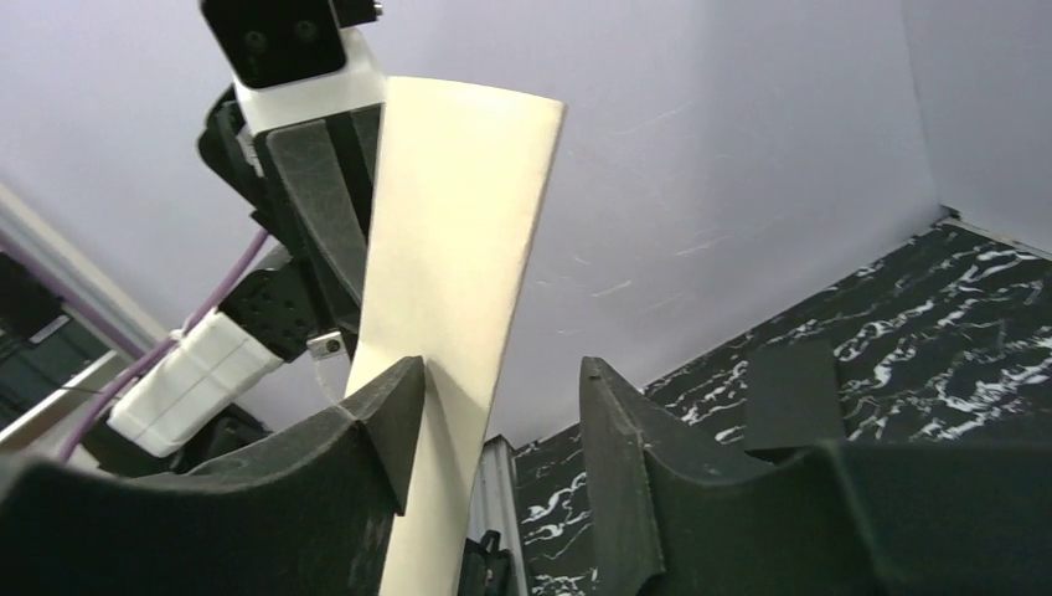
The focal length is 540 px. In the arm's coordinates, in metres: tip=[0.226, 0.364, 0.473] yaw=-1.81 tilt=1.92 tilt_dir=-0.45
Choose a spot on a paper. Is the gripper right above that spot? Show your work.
Paper: pixel (469, 135)
Spot straight below the gripper: (498, 367)
Gap right in the picture ≈ 0.025 m (as if seen from straight overhead; perspective puts the point's pixel left of the landing spot)
Gap up in the picture ≈ 0.005 m
Picture right, in the arm's axes = (cos(yaw), sin(yaw)) = (cos(-1.81), sin(-1.81)) = (-0.237, -0.972)
Picture up, in the arm's axes = (-sin(yaw), cos(yaw)) = (0.972, -0.237)
Move = gap right * picture right + gap up * picture up = 0.025 * (-0.237, -0.972) + 0.005 * (0.972, -0.237) = (-0.001, -0.025) m
Target = tip + move = (0.226, 0.364) + (-0.001, -0.025) = (0.225, 0.339) m
Length of the move = sqrt((-0.001)^2 + (-0.025)^2) = 0.025 m
Lined up (within 0.02 m)? 0.025 >= 0.02, so no
